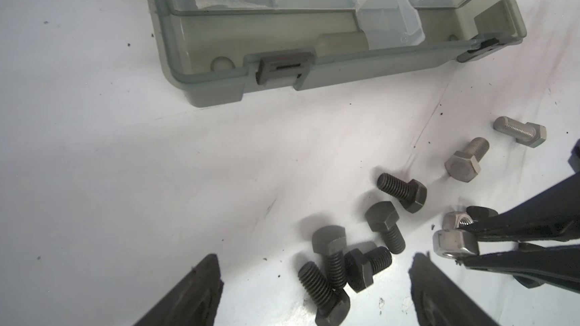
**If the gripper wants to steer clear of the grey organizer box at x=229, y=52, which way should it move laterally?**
right

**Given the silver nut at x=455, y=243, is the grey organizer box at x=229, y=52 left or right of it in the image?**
left

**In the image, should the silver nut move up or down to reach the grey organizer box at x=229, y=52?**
up

